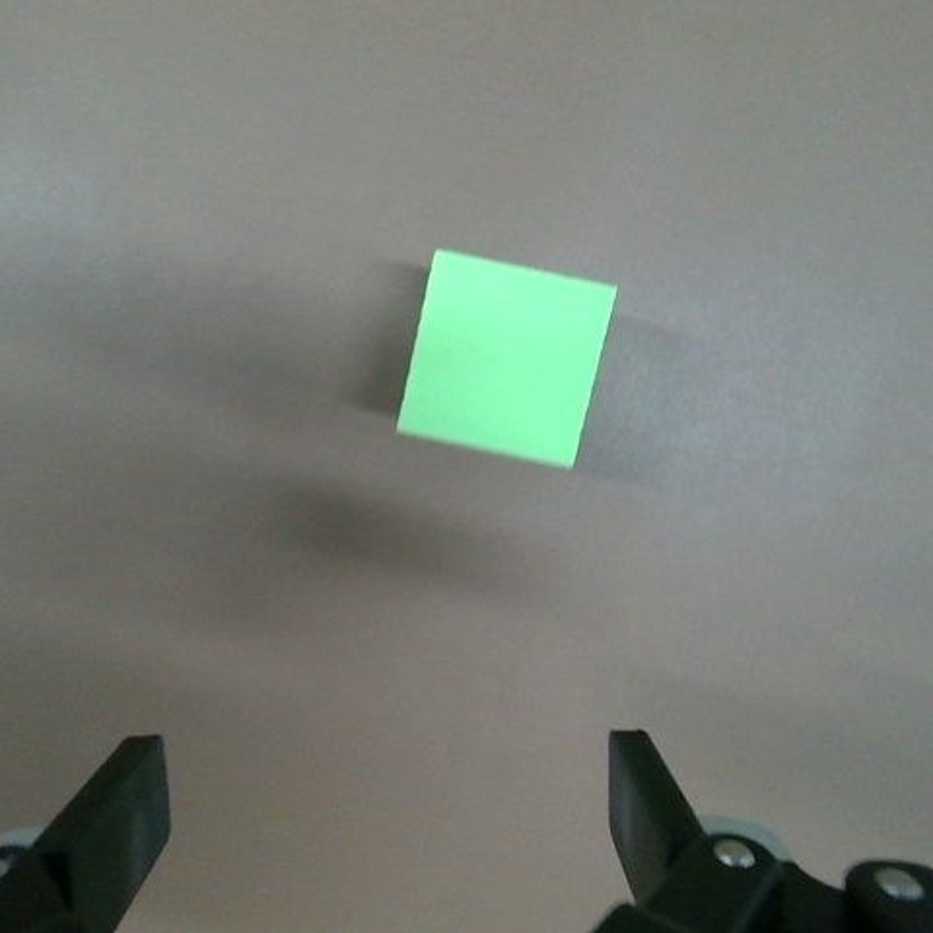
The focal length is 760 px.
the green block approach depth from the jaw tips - 9.3 cm.
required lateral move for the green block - Right.
